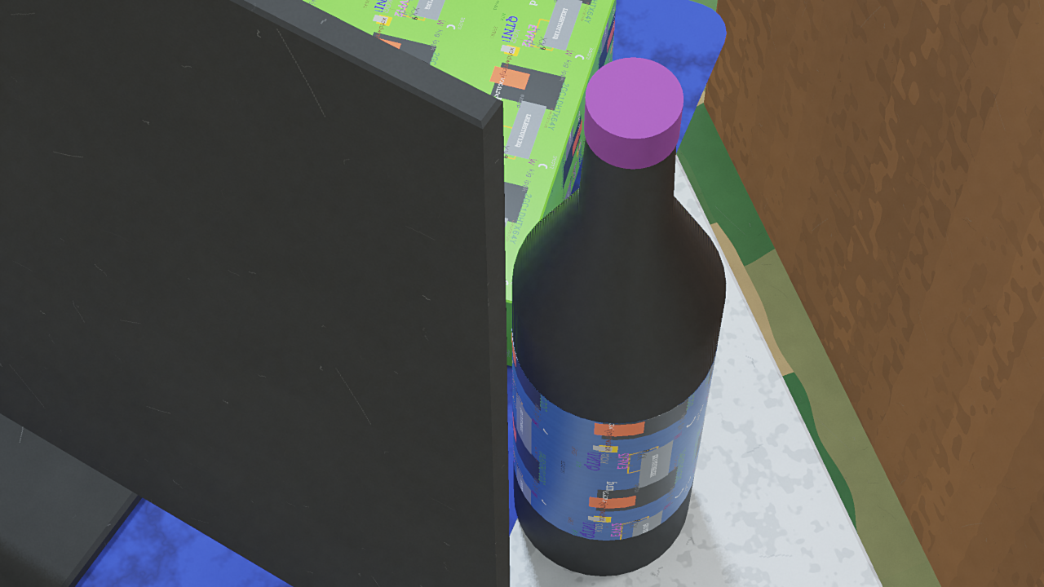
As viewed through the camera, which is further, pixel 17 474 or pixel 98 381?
pixel 17 474

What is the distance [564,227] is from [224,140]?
220 mm

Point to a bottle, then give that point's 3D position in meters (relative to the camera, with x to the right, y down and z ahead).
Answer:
(614, 339), at (0.031, 0.016, 0.703)

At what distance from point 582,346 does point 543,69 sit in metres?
0.252

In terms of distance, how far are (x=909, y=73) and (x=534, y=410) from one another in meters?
0.586

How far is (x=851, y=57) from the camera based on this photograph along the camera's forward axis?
1361 millimetres

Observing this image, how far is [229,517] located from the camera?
0.747 m

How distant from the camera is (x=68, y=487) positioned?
0.885 m

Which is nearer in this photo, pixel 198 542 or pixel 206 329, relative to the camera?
pixel 206 329

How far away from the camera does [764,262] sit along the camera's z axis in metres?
1.649

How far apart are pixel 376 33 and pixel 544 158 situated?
10.2cm

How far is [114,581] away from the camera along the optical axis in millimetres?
875

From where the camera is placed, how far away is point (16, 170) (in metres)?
0.586

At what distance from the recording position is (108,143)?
1.751 feet

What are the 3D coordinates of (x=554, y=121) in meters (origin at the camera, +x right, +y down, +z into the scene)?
(0.014, -0.076, 0.917)

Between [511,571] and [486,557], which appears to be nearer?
[486,557]

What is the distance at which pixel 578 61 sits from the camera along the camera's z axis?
0.933 meters

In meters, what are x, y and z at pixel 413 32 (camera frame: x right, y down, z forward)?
(-0.049, -0.119, 0.941)
